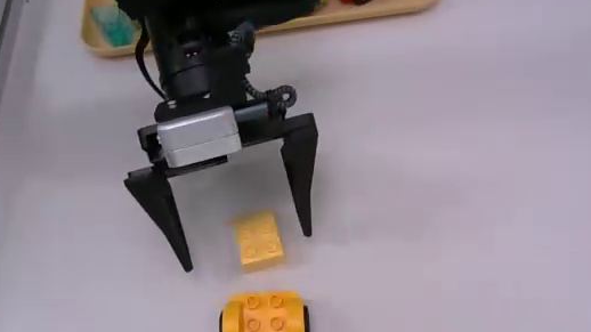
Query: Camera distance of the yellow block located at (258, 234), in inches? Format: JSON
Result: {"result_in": 13.4}
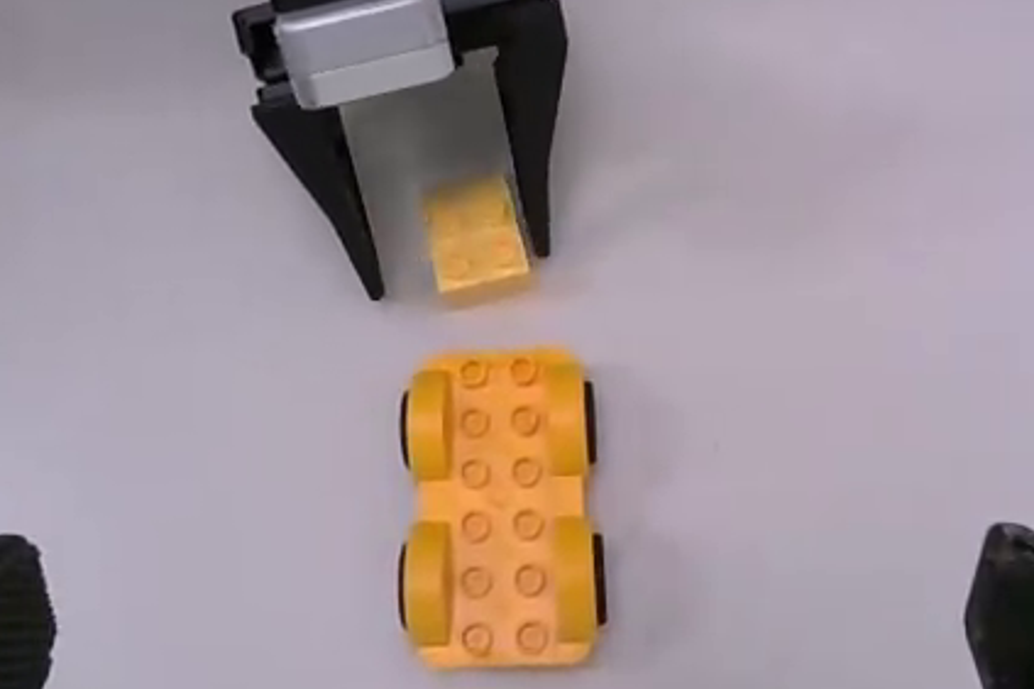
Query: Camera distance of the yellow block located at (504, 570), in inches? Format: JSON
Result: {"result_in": 11.1}
